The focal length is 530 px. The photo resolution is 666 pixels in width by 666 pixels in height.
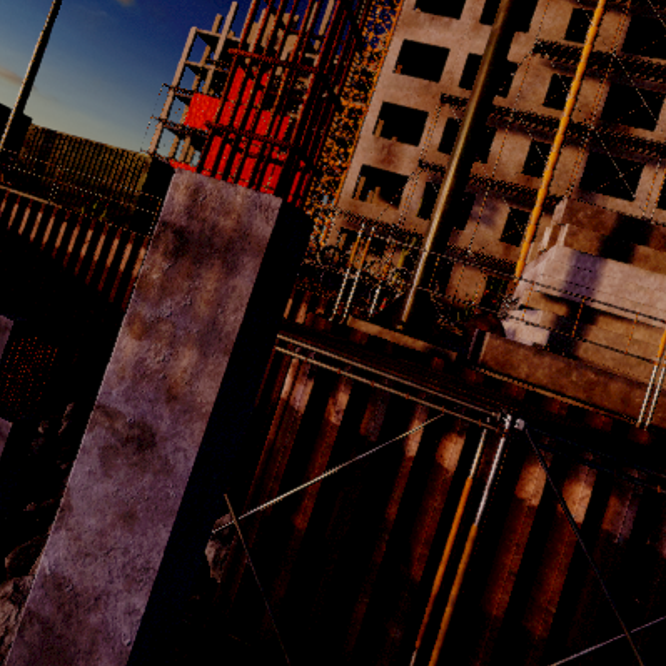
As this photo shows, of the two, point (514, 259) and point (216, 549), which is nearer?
point (216, 549)

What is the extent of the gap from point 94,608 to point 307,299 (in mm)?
12794

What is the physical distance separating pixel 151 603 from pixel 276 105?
2.48 metres

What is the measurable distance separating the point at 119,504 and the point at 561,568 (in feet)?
18.3

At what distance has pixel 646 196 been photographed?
2755cm

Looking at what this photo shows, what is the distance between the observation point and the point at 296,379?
7295mm

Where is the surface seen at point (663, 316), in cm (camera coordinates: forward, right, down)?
(914, 566, -32)

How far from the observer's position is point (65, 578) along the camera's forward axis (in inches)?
110

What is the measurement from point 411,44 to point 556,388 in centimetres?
3027

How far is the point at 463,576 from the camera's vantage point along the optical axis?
5.13 m

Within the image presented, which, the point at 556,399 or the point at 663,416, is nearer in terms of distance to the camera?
the point at 556,399

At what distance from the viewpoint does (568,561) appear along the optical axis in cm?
650

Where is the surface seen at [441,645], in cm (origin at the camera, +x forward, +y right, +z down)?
(519, 97, 274)

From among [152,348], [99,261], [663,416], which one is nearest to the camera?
[152,348]

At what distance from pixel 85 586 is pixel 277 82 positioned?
61594mm

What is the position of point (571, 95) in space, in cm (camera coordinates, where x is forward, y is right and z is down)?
(2597, 1230, -1221)

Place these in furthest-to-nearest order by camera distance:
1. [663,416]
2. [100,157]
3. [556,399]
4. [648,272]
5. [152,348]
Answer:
[100,157] > [648,272] > [663,416] > [556,399] > [152,348]

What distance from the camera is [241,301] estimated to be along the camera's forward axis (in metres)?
2.58

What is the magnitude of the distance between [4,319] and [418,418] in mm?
12779

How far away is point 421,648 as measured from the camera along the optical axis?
22.2 ft

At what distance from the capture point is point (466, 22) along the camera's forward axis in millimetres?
29207

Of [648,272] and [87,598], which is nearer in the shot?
[87,598]

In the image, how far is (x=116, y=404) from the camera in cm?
273
